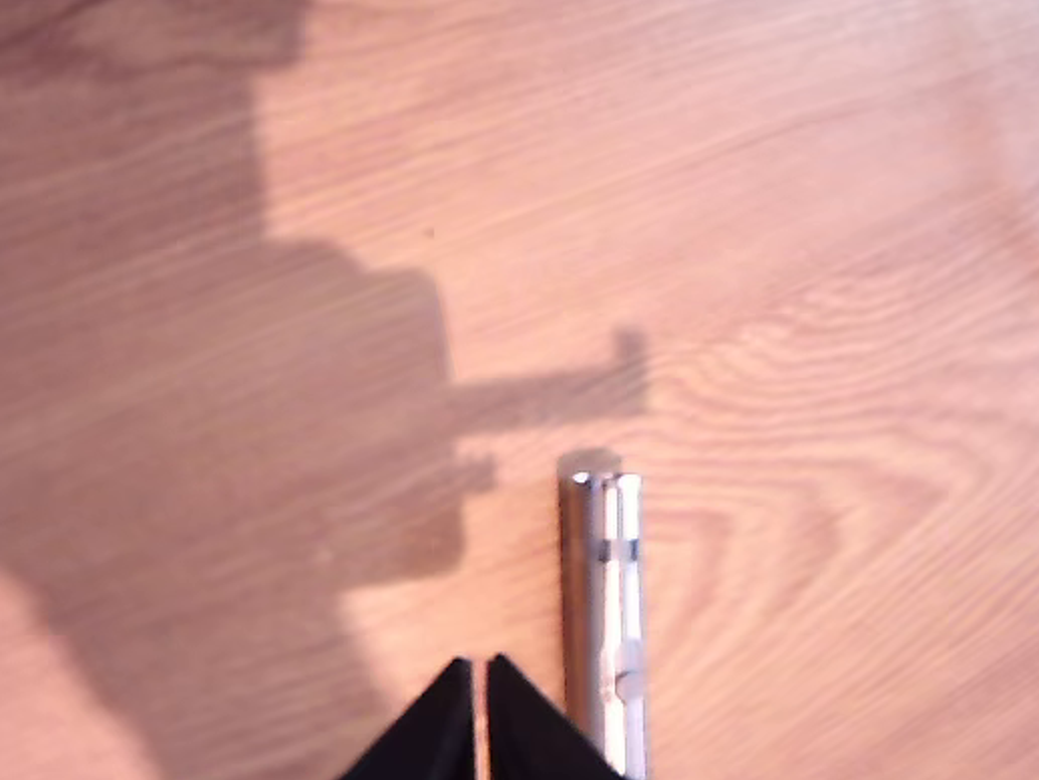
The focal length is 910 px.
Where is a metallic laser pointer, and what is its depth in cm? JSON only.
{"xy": [605, 660], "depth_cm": 21.5}
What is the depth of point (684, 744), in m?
0.235
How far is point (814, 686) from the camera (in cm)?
24.4
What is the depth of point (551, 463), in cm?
21.9
